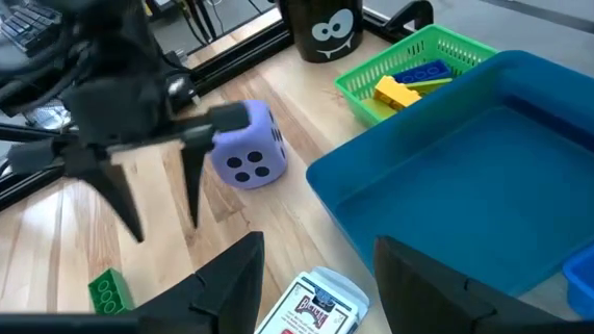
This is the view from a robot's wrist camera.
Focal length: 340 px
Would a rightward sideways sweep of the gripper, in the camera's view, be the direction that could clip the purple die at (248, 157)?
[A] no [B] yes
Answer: [A]
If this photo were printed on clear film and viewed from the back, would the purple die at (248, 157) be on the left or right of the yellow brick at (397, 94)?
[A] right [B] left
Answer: [A]
